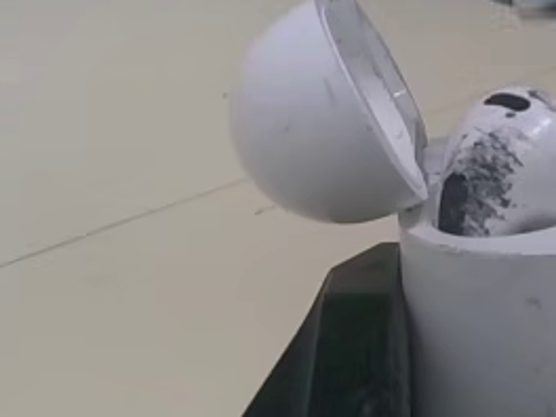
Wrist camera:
Which object lies further away from the lens, the spot at (x=133, y=228) or the spot at (x=266, y=150)? The spot at (x=133, y=228).
Which object lies further away from the lens, the earbud case located at (x=506, y=329) or the spot at (x=43, y=257)? The spot at (x=43, y=257).
Distance between the spot at (x=386, y=148) and the earbud case located at (x=506, y=329) please
A rough figure will do. Approximately 2 cm.
what depth is the spot at (x=386, y=148) at
A rough figure will do. Approximately 7 cm.
The spot at (x=483, y=361): more than 20 cm from the lens or not? Write 1 for yes and 0 for no. 0
How far back from the lens is the spot at (x=506, y=274)? A rough figure will do. Approximately 7 cm.
Work out how far the spot at (x=458, y=403) is from the camera's viewpoint. A rough figure will do. Approximately 7 cm.
